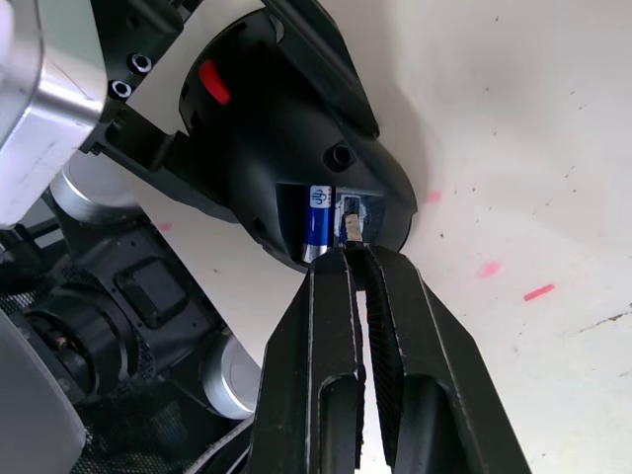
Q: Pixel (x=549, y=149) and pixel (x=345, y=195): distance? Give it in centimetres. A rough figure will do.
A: 7 centimeters.
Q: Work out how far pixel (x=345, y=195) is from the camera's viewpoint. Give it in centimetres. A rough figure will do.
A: 14 centimeters.
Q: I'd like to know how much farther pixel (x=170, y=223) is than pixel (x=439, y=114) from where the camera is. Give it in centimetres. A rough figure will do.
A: 6 centimeters.
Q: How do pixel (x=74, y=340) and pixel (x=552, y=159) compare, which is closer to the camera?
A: Pixel (x=552, y=159).
